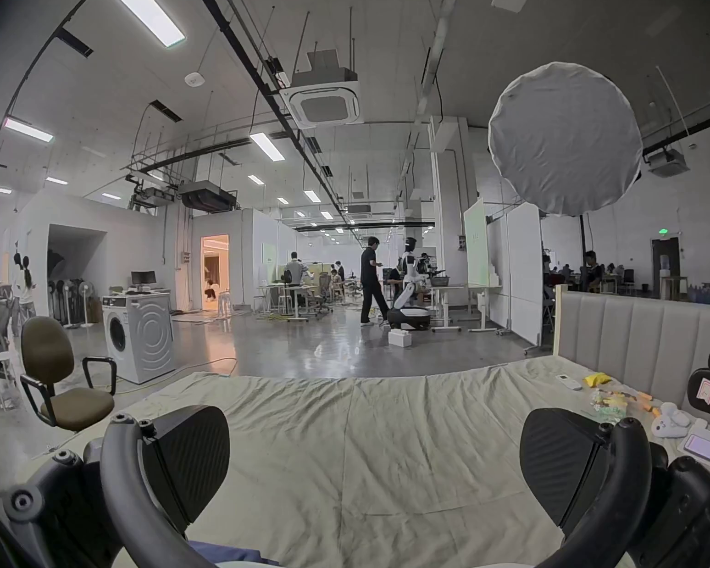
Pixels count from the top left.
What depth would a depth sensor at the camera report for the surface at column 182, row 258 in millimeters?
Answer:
The surface at column 182, row 258 sits about 6642 millimetres away.
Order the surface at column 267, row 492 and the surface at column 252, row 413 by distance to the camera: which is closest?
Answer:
Going with the surface at column 267, row 492.
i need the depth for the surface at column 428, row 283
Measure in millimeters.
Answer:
Roughly 4493 millimetres.
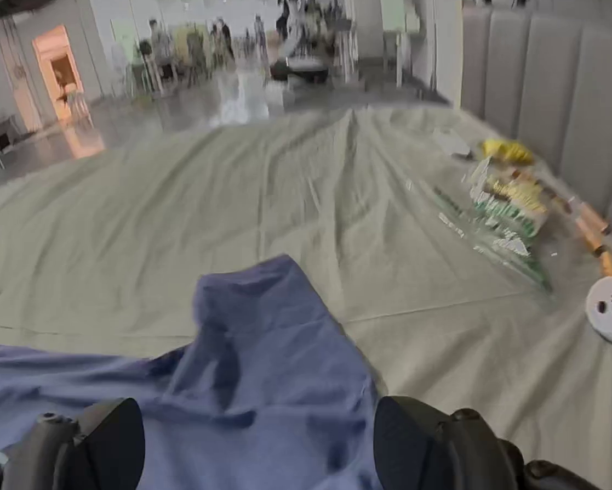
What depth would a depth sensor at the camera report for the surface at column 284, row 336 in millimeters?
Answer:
The surface at column 284, row 336 sits about 286 millimetres away.
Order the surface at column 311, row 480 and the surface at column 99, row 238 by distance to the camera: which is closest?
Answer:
Going with the surface at column 311, row 480.
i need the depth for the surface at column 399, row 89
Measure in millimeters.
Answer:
Roughly 3237 millimetres.
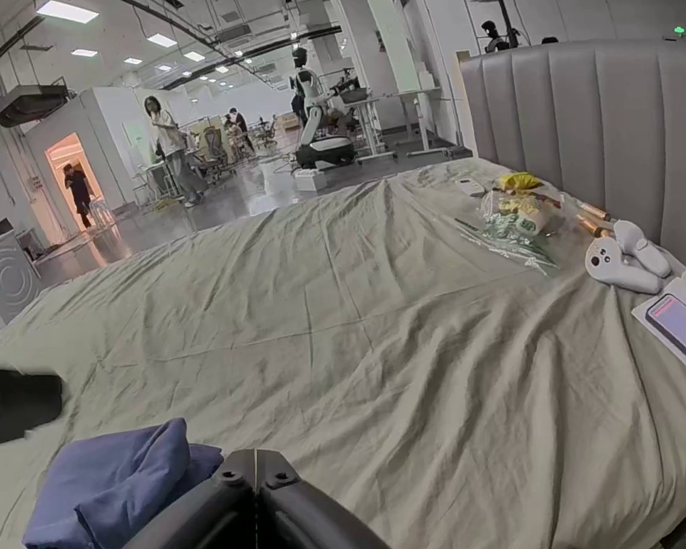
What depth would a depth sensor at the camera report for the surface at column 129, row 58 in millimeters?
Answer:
The surface at column 129, row 58 sits about 5648 millimetres away.
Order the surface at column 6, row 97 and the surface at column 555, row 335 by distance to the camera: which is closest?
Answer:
Going with the surface at column 555, row 335.
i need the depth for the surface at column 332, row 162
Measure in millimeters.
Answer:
Roughly 4021 millimetres.
